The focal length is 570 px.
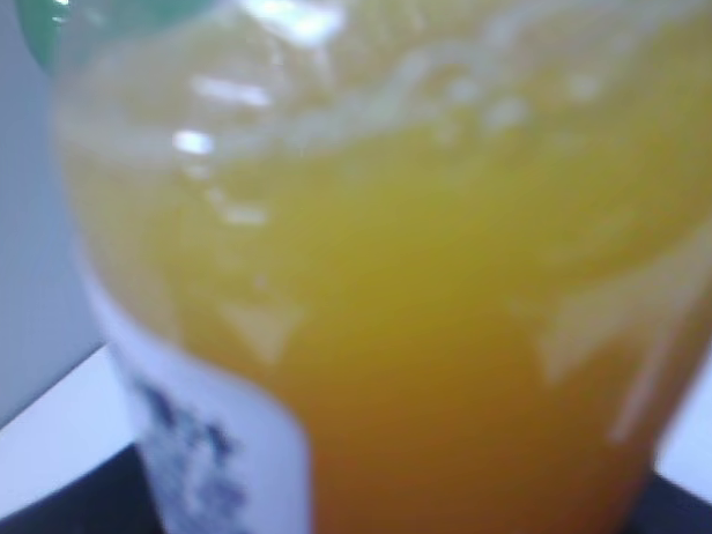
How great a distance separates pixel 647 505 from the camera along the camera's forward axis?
0.07 meters

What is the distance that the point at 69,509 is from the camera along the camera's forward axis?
0.223ft

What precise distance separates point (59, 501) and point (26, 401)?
0.30m

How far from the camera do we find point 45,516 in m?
0.07

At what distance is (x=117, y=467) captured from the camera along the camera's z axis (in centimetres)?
8.0

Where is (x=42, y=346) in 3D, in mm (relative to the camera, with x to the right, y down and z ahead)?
(-175, 44, 321)

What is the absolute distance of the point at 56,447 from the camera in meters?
0.29

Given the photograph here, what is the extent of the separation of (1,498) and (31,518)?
262 mm

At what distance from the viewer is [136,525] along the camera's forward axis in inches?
2.54

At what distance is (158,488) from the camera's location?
73mm

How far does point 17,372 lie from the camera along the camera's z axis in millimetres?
318

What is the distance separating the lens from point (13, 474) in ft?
0.94

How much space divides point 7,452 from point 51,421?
2.5 centimetres

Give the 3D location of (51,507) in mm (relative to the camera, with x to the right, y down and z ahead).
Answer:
(-36, 28, 69)

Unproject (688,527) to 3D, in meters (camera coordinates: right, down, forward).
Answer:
(0.037, 0.029, 0.064)
